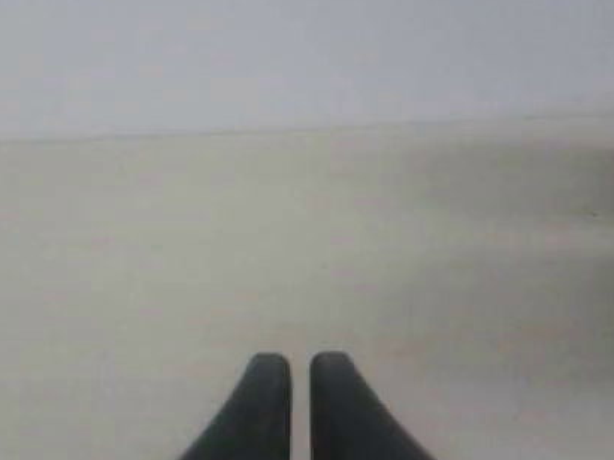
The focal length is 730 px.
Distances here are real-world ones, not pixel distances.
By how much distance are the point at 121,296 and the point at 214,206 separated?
12.2 centimetres

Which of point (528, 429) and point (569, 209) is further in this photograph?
point (569, 209)

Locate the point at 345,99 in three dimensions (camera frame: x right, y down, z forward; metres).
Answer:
(0.035, -0.117, 0.657)

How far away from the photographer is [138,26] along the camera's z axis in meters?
0.629

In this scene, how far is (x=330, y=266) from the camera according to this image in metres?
0.479

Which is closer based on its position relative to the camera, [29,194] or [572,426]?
[572,426]

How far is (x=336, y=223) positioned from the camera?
52.8cm

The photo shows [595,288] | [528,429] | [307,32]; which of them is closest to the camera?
[528,429]

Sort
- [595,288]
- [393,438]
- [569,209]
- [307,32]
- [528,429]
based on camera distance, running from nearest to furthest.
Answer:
[393,438] < [528,429] < [595,288] < [569,209] < [307,32]

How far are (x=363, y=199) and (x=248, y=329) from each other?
0.169m

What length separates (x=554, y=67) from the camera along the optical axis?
63.2 centimetres

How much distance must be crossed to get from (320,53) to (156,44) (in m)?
0.142

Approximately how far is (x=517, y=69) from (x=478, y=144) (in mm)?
74

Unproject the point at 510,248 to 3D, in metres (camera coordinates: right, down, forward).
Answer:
(0.133, 0.012, 0.484)

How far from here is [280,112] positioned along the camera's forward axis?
0.667m

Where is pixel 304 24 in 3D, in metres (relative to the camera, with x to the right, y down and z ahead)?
(-0.003, -0.173, 0.622)

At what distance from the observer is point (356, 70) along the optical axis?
0.642 m

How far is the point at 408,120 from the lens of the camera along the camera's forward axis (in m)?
0.666

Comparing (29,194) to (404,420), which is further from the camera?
(29,194)

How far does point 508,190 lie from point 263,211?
18.4 centimetres

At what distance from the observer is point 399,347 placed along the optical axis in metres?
0.406

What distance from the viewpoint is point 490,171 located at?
582 mm

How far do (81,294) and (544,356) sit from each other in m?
0.283
